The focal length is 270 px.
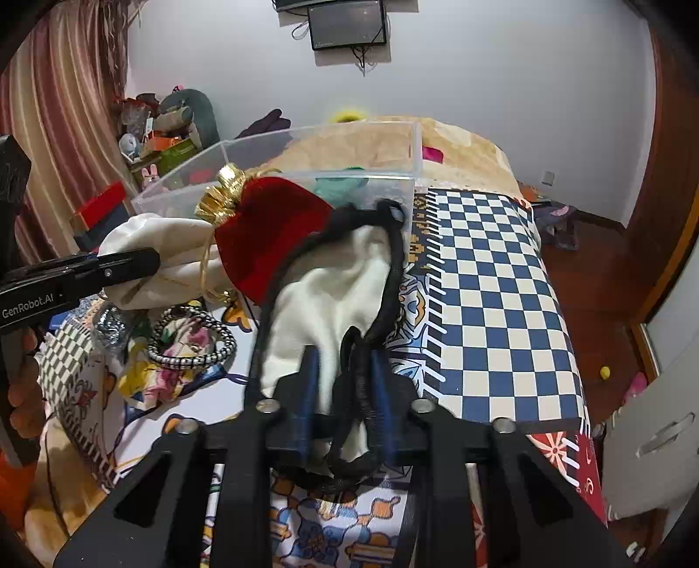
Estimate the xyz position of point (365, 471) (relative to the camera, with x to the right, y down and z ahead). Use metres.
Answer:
(0.008, 0.066, 0.081)

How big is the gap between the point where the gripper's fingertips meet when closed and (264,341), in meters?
0.041

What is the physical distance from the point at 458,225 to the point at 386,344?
138 millimetres

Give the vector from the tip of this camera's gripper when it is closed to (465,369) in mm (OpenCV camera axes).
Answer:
(65, 6, 0)

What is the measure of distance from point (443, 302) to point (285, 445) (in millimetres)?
133

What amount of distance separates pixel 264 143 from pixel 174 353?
0.880 feet

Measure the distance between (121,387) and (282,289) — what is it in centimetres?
12.4

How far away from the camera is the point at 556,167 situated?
1.178 meters

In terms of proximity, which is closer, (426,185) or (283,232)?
(283,232)

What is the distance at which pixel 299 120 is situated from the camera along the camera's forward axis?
140.0 centimetres

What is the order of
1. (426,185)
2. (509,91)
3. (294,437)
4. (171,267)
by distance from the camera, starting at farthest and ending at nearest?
(509,91) → (426,185) → (171,267) → (294,437)

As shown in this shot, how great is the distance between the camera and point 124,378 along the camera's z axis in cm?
12.3

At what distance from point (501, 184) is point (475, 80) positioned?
102.1 cm

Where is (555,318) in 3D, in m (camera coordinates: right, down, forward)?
(0.142, 0.019, 0.137)

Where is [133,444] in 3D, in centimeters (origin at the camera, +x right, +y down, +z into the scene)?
(-13.0, 9.6, 10.9)

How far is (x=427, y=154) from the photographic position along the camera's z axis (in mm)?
638

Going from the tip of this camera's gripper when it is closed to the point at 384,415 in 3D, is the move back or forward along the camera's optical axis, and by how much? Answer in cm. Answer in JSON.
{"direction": "back", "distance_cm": 5.6}

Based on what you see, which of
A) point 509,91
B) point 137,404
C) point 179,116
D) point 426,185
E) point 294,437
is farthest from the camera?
point 179,116

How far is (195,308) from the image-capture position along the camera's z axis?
16.3 cm

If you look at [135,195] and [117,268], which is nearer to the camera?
[117,268]

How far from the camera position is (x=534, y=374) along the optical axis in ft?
0.384

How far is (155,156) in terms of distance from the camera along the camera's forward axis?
1172 mm

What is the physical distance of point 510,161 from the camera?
1278 millimetres

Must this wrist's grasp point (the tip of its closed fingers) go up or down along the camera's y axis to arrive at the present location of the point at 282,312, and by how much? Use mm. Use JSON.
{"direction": "up", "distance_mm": 25}

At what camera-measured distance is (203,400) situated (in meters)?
0.131

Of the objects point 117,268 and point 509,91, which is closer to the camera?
point 117,268

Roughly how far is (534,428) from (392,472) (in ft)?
0.248
